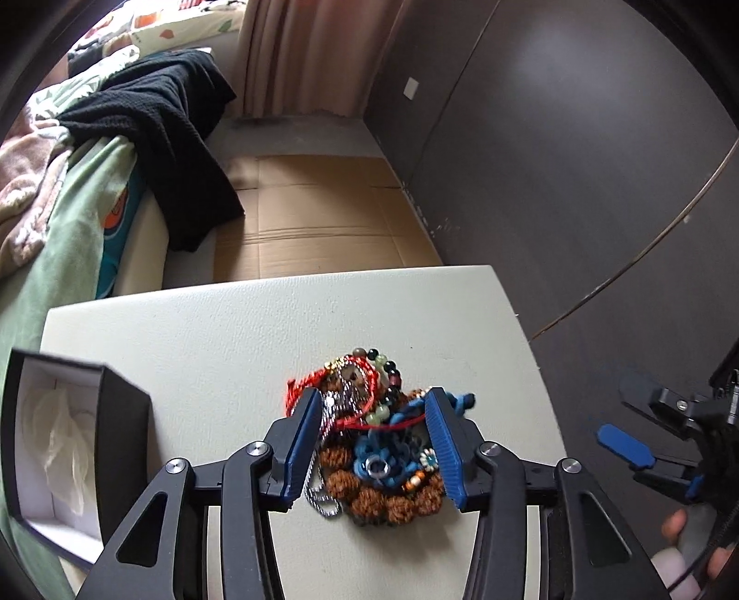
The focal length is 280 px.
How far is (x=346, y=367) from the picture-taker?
6.67 inches

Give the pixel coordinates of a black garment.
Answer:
(157, 134)

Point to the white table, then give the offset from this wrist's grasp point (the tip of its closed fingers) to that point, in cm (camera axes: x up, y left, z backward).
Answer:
[222, 351], offset (1.5, 9.8, -3.7)

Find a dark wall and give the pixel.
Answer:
(578, 162)

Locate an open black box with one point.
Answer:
(60,443)

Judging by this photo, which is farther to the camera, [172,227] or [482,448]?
[172,227]

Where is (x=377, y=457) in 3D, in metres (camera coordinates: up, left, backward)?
(-0.075, -0.003, -0.144)

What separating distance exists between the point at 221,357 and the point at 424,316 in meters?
0.15

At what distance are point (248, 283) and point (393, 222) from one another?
81.5 centimetres

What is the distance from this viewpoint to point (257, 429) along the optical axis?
0.15 meters

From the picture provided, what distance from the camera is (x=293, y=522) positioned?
13.1 cm

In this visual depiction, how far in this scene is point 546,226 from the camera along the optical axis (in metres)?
0.52

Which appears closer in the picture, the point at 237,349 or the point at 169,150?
the point at 237,349

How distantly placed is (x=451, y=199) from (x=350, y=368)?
0.79m

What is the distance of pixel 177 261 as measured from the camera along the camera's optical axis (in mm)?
651

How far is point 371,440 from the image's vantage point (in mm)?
148

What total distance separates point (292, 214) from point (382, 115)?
74.7 cm

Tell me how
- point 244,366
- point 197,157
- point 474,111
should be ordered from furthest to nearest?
point 474,111 → point 197,157 → point 244,366

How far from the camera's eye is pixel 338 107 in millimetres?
1139

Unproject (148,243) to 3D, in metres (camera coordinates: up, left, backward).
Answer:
(0.154, 0.445, -0.420)

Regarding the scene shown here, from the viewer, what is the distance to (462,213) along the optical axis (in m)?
0.77
